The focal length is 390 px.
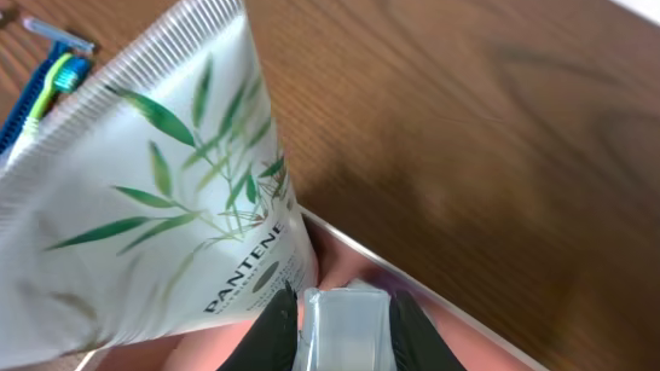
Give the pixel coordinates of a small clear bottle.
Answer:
[342, 331]

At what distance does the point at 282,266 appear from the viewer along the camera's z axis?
13.2 cm

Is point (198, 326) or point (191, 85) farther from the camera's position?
point (198, 326)

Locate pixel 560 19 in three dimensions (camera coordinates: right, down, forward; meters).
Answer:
(0.183, -0.132, 0.300)

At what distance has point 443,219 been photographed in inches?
10.27

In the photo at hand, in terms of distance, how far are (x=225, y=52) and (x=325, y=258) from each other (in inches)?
8.17

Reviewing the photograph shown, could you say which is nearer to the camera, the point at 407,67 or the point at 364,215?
the point at 364,215

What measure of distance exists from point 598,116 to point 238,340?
0.29 meters

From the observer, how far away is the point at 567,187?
0.26 m

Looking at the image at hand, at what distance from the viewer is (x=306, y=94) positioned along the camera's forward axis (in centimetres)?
29.1

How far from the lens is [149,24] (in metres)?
0.32

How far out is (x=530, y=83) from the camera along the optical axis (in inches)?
11.25

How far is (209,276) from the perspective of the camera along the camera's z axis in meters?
0.10

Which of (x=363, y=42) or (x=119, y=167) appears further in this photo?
(x=363, y=42)

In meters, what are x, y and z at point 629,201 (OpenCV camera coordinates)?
(0.204, 0.011, 0.258)

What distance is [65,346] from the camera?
0.07 meters

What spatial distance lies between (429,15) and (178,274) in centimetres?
29.0
